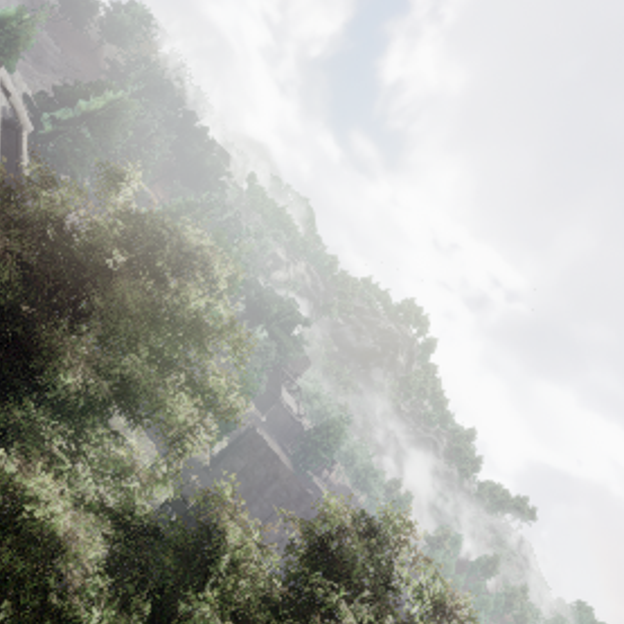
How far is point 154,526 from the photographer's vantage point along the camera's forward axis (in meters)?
10.4

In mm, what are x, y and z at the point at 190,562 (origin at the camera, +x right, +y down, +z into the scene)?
(-1531, 3076, 10241)

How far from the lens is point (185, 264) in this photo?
1672cm

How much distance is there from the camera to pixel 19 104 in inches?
1128

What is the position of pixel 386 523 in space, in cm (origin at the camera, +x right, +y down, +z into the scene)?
(141, 369, 1406)

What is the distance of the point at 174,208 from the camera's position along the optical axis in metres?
42.2

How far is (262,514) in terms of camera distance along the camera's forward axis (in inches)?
2126

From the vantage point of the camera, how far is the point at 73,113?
4384cm

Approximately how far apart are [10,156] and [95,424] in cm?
1790

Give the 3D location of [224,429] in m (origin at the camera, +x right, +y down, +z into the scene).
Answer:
(-4.63, 5.79, 41.28)

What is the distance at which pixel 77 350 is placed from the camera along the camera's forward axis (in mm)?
14140

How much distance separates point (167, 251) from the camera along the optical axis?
15383 mm

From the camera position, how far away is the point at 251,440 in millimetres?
53837

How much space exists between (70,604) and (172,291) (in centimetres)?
817
